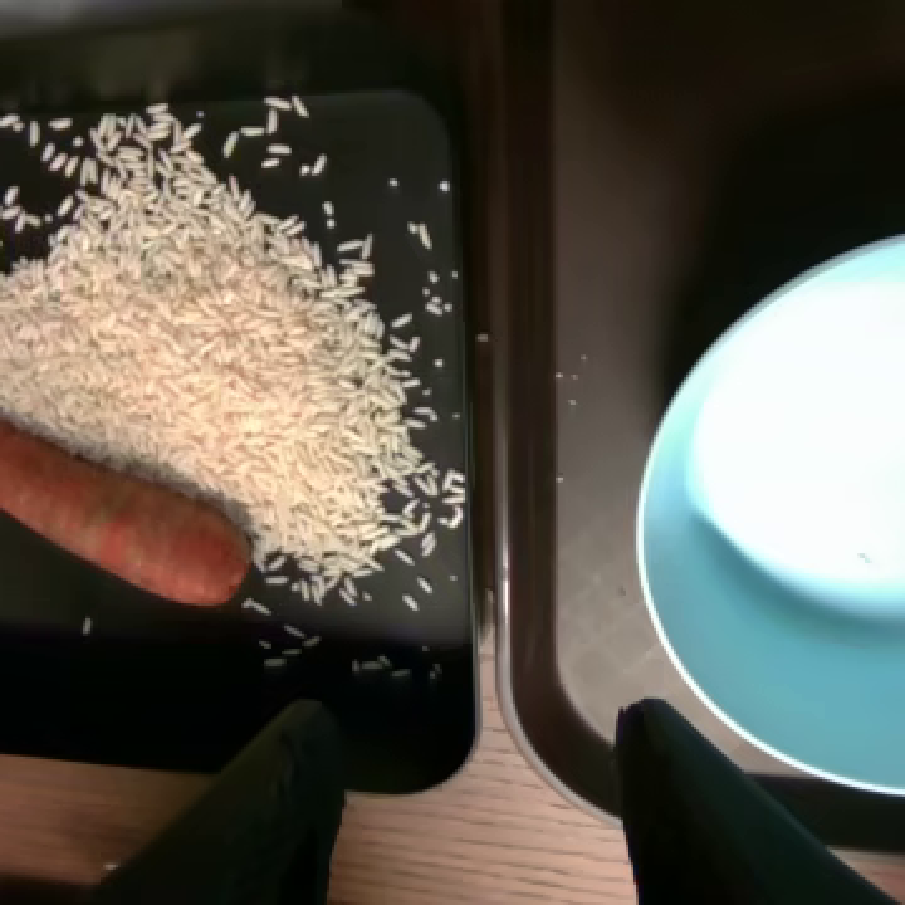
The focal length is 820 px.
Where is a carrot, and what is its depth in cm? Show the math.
Position in the image: (152, 536)
Edges: (28, 523), (59, 449)
Size in pixels = √((59 - 28)² + (523 - 449)²) = 80 px
Actual size ≈ 2.2 cm
Depth = focal length × actual size / size in pixels = 820 × 2.2 / 80 = 22.6 cm
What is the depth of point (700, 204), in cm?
19.4
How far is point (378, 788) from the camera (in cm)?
21.1
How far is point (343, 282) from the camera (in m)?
0.22
